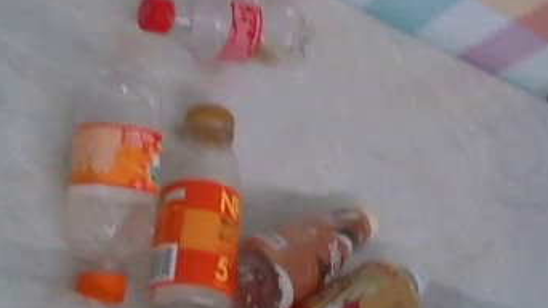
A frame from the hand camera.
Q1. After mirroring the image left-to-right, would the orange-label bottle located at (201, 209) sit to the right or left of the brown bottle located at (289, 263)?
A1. Right.

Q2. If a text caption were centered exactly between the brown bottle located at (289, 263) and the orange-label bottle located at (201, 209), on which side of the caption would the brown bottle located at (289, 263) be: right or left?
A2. Right.

